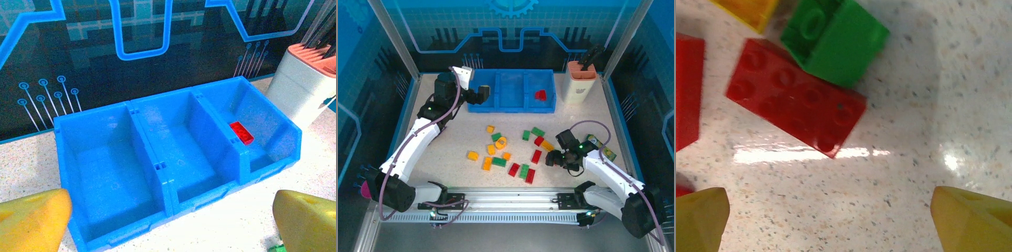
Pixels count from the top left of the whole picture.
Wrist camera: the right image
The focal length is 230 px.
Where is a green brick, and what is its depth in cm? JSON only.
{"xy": [833, 33], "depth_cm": 8.8}
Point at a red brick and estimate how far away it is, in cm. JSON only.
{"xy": [795, 97], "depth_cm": 10.4}
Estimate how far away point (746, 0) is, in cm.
9.7
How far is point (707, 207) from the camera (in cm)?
7.9
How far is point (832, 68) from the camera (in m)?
0.097
